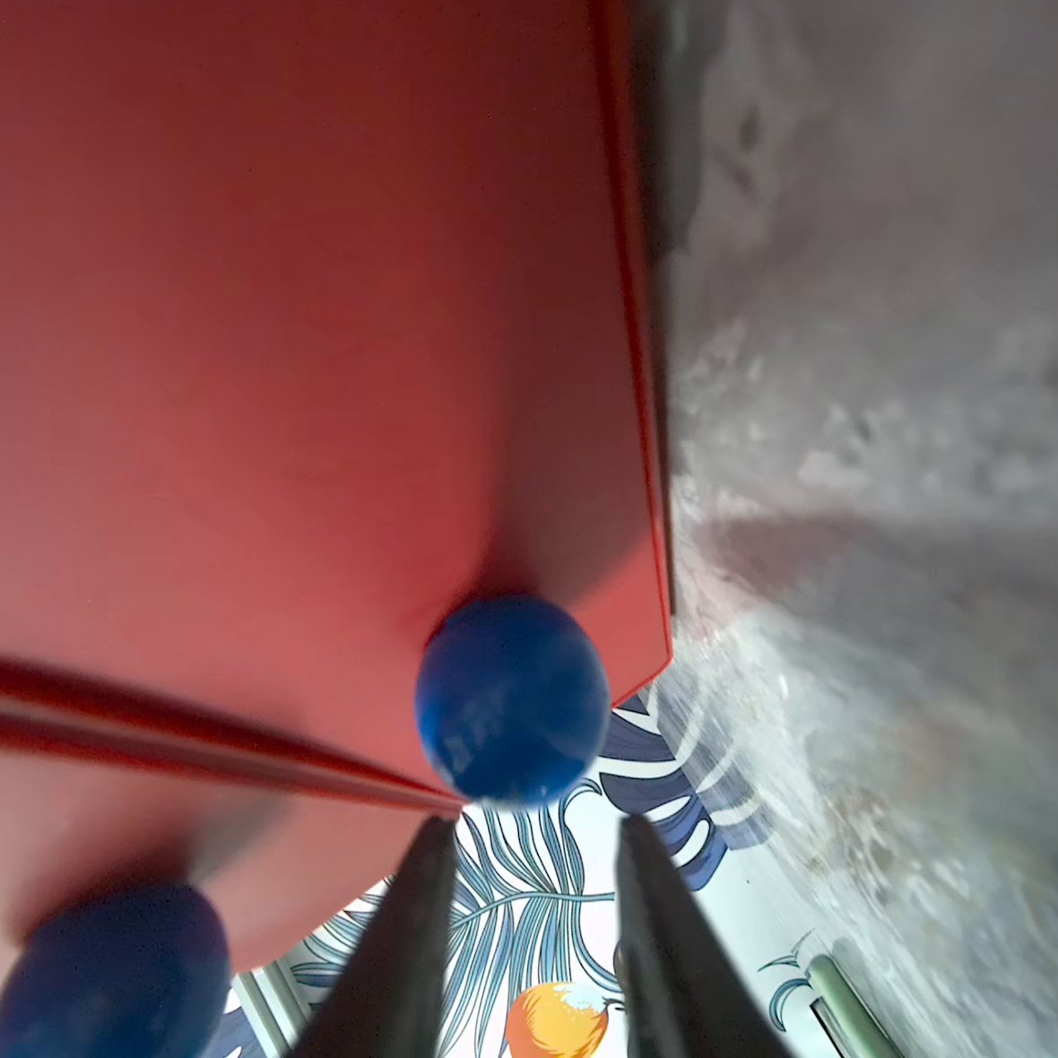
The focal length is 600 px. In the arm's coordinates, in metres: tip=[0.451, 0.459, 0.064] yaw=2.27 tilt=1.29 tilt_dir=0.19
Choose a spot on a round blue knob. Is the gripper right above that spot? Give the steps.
Round blue knob: at (121, 977)
Where the gripper would land: (808, 681)
Gap right in the image ~ -0.020 m
Gap up in the image ~ 0.014 m (measured parallel to the ground, though from here the point appears below the landing spot)
Image right, in the arm's axes = (cos(yaw), sin(yaw)) = (cos(2.27), sin(2.27)) = (-0.644, 0.765)
Image up, in the arm's axes = (-sin(yaw), cos(yaw)) = (-0.765, -0.644)
Move = gap right * image right + gap up * image up = -0.020 * (-0.644, 0.765) + 0.014 * (-0.765, -0.644) = (0.002, -0.024) m
Goal = tip + move = (0.451, 0.459) + (0.002, -0.024) = (0.453, 0.435) m
Length of the move = sqrt(0.002**2 + (-0.024)**2) = 0.024 m
Lined up (within 0.02 m)? 0.024 >= 0.02, so no
